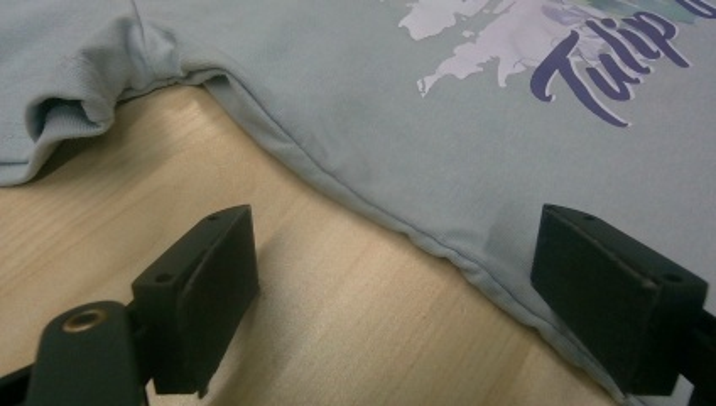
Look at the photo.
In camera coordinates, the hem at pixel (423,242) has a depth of 108 mm.
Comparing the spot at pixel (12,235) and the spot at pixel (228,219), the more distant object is the spot at pixel (12,235).
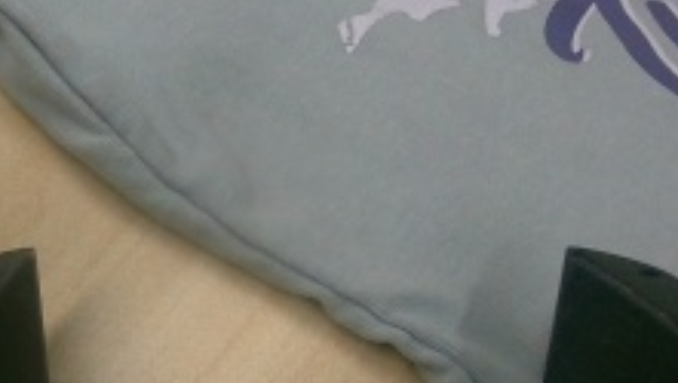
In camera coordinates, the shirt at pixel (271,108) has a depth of 128 mm.
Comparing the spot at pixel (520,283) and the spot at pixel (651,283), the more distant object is the spot at pixel (520,283).
